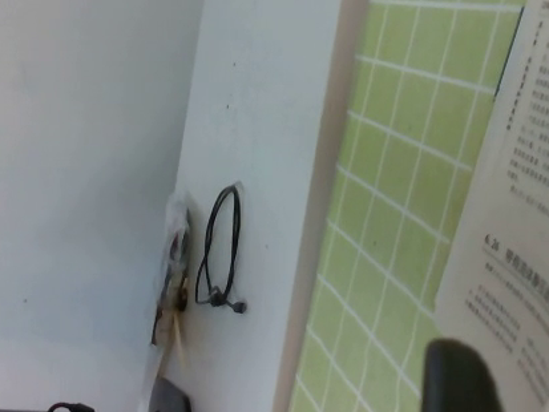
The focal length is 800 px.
Prompt: Tell me the distance between the camera and the spot at pixel [186, 158].
A: 260 millimeters
B: 123 millimeters
C: 1154 millimeters
D: 548 millimeters
Response: C

Prompt: Tell me the distance between the camera and the spot at pixel [325, 226].
A: 1247 millimeters
B: 137 millimeters
C: 597 millimeters
D: 286 millimeters
Response: C

Prompt: Tell me the distance between the camera and the spot at pixel [69, 33].
A: 1867 millimeters
B: 1257 millimeters
C: 846 millimeters
Response: B

Prompt: Tell me the distance between the camera and the spot at pixel [189, 140].
A: 1725 millimeters
B: 1153 millimeters
C: 515 millimeters
D: 771 millimeters
Response: B

Prompt: Tell me the distance between the camera and the spot at pixel [376, 370].
A: 52 millimeters
B: 481 millimeters
C: 109 millimeters
D: 229 millimeters
Response: B

Prompt: Tell me the distance between the camera and the spot at pixel [140, 311].
A: 1383 millimeters
B: 2505 millimeters
Response: A

